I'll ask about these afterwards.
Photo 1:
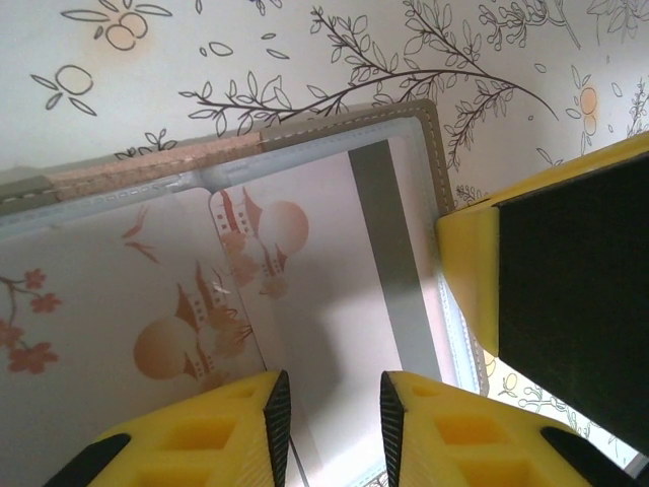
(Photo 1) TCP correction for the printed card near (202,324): 3.0 centimeters to the left; 1.8 centimeters up
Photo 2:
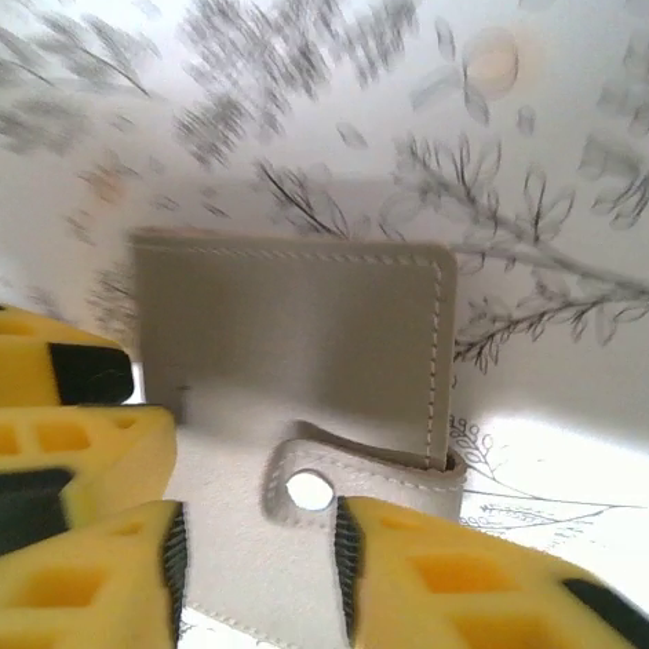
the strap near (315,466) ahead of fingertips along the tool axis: 2.1 centimeters
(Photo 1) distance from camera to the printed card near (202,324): 8.8 centimeters
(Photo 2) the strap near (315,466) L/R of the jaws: Right
